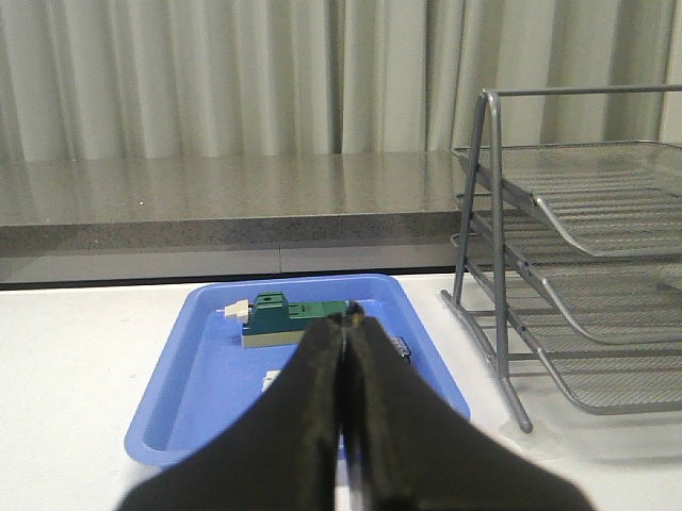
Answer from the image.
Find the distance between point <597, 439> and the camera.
roughly 0.416 m
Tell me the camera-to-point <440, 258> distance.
roughly 0.769 m
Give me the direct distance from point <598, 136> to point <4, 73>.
roughly 1.404 m
